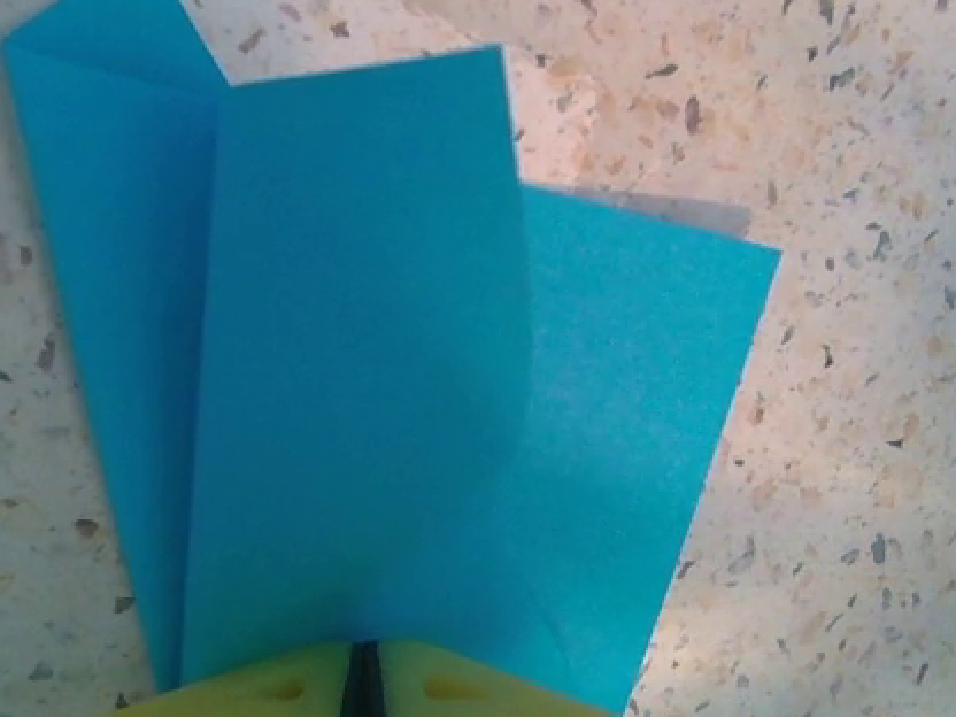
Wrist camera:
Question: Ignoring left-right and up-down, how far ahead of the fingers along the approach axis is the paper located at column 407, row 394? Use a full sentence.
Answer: Ignoring sideways offset, the paper located at column 407, row 394 is ahead of the fingertips along the gripper's axis by 0.5 cm.

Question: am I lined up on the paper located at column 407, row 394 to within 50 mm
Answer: yes

